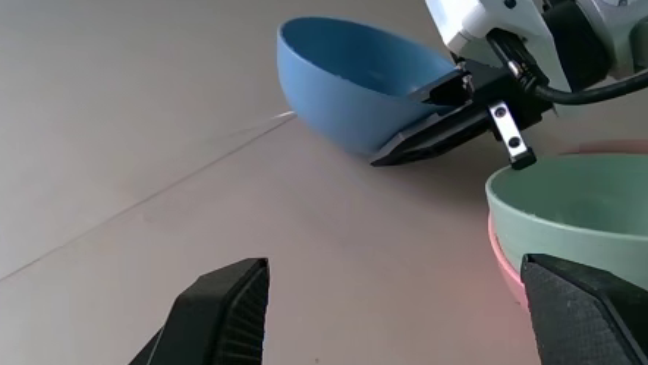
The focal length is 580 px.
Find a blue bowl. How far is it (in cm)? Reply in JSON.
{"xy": [342, 87], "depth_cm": 32.0}
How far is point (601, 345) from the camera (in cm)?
7.2
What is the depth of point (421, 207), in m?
0.346
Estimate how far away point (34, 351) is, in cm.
25.7
